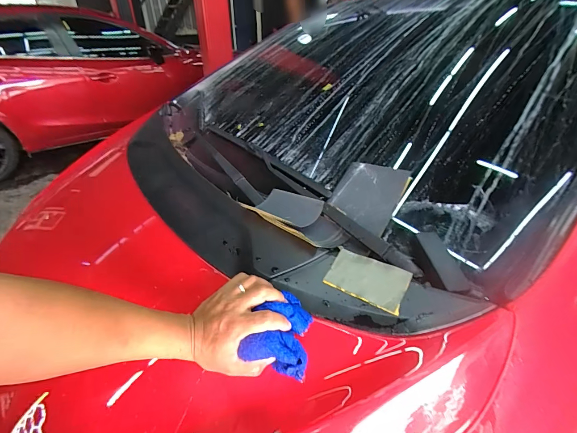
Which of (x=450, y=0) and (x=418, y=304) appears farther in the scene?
(x=450, y=0)

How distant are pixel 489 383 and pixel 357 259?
22.8 cm

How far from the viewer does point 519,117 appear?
2.014 feet

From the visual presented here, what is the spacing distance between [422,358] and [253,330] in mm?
222

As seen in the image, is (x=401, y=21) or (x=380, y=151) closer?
(x=380, y=151)

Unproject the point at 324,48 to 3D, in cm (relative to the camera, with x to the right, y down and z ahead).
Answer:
(13.1, -60.4, 110.1)

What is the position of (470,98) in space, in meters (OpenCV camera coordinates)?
(0.407, -0.263, 0.684)

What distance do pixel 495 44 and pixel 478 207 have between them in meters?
0.513

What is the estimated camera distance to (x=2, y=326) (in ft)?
0.840

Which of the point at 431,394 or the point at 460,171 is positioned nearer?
the point at 431,394

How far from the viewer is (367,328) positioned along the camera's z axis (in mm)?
432

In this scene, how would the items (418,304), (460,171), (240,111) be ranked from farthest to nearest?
(240,111), (460,171), (418,304)

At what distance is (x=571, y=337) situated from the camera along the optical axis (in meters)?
0.460

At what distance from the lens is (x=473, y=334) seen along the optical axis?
0.398 meters

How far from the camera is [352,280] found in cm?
47.5

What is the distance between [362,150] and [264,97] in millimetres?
484

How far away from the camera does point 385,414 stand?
1.225ft

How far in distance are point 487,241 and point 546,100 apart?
35.6 centimetres

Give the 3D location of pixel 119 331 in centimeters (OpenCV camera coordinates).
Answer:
(-18.6, 12.6, 33.6)

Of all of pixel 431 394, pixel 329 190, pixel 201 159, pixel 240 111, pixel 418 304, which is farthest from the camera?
pixel 240 111

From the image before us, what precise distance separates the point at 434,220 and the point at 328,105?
0.463 metres

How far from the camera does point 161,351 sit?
386mm

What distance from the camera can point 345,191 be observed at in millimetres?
652
